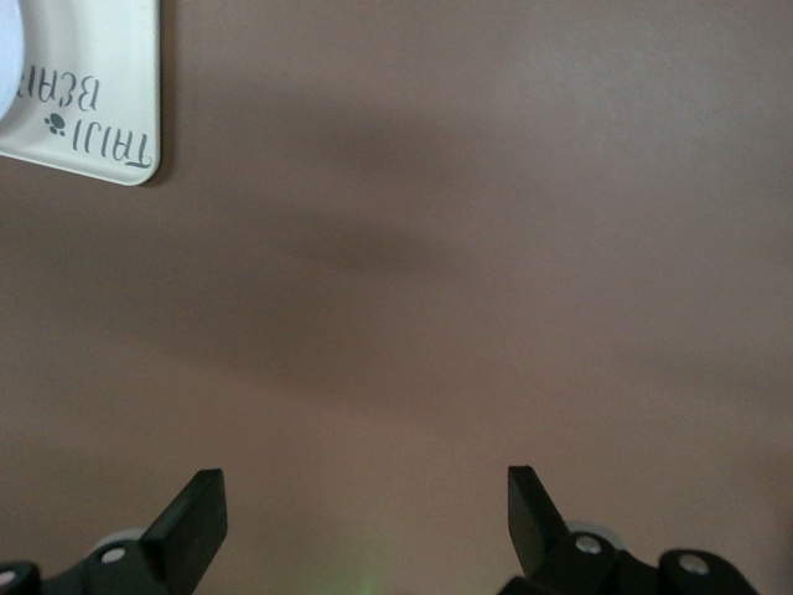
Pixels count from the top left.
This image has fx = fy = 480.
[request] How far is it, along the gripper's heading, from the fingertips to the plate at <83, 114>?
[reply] approximately 11.4 in
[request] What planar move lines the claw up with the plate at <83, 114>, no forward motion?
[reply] left by 10.6 in; up by 7.6 in
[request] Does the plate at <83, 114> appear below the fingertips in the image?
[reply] no
